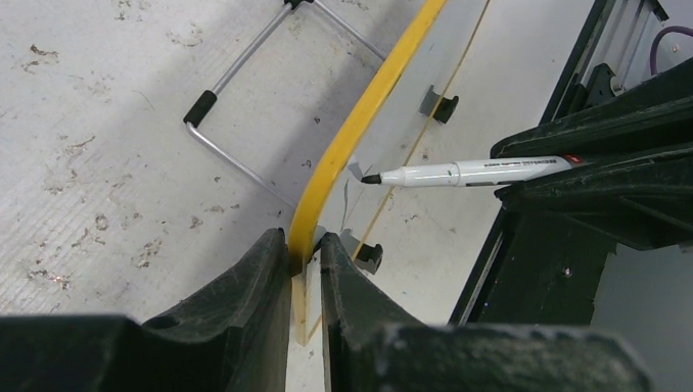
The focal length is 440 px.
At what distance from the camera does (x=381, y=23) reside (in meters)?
0.394

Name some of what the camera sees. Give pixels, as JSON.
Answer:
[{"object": "wire stand", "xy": [202, 106]}]

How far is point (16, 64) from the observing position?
9.56 inches

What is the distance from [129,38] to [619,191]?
28.5 centimetres

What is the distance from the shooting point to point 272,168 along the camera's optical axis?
0.314 metres

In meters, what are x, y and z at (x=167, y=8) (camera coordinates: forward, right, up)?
(0.295, -0.124, 0.130)

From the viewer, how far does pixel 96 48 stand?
0.267 metres

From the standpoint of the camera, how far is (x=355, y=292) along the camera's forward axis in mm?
92

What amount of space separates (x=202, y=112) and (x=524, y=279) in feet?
1.081

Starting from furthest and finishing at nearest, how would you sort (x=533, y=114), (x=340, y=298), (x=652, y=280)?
(x=652, y=280), (x=533, y=114), (x=340, y=298)

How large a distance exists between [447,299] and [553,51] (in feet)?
1.091

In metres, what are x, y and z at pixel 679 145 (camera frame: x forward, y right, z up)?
(0.156, 0.113, 0.017)

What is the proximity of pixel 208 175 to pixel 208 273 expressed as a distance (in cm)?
6.5

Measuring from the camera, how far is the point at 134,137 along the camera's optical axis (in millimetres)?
270

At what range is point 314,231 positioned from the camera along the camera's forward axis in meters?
0.122

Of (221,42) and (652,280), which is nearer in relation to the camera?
(221,42)

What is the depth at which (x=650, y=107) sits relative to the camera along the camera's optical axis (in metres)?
0.161

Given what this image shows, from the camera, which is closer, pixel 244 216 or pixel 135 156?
pixel 135 156
